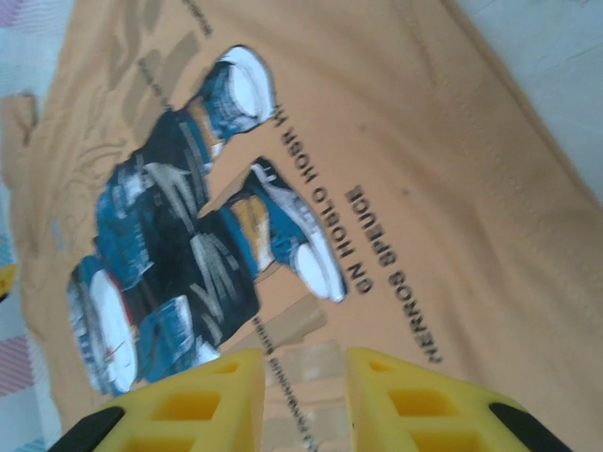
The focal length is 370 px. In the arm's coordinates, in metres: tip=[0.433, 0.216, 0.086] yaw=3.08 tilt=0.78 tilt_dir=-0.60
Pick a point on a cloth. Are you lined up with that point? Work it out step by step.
Cloth: at (431, 212)
Spot straight below the gripper: (416, 302)
Offset right in the picture ≈ 0.006 m
Offset up in the picture ≈ 0.035 m
Picture right, in the arm's axes = (cos(yaw), sin(yaw)) = (cos(3.08), sin(3.08)) = (-0.998, 0.062)
Picture up, in the arm's axes = (-sin(yaw), cos(yaw)) = (-0.062, -0.998)
Move = offset right × picture right + offset up × picture up = 0.006 × (-0.998, 0.062) + 0.035 × (-0.062, -0.998) = (-0.008, -0.035) m
New position = tip + move = (0.433, 0.216) + (-0.008, -0.035) = (0.425, 0.181) m
Length of the move = √((-0.008)² + (-0.035)²) = 0.036 m
Lined up (within 0.02 m)? 0.036 ≥ 0.02, so no
